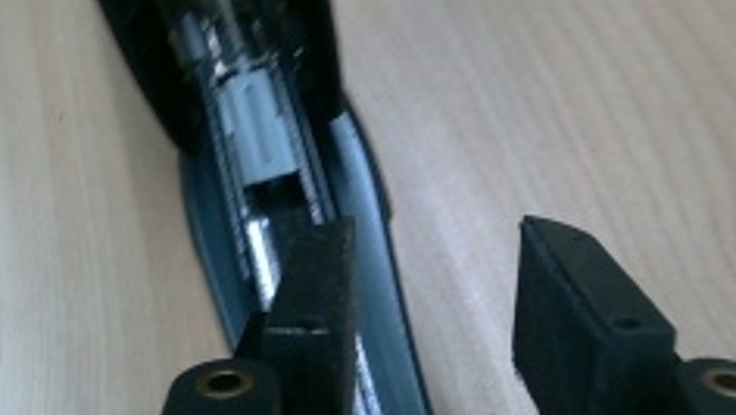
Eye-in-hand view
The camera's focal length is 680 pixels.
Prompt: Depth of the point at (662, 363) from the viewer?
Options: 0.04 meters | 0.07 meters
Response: 0.07 meters

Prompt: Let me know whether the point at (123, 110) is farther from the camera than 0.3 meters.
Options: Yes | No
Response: No

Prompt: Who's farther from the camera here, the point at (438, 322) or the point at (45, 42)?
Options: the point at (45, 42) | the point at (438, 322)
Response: the point at (45, 42)

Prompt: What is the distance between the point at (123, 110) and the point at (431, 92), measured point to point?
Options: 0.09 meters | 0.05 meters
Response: 0.09 meters

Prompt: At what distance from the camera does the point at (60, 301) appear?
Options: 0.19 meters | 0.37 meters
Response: 0.19 meters

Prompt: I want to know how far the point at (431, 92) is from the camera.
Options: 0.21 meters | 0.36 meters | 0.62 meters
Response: 0.21 meters

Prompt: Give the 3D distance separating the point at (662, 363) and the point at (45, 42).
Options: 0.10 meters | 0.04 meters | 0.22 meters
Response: 0.22 meters

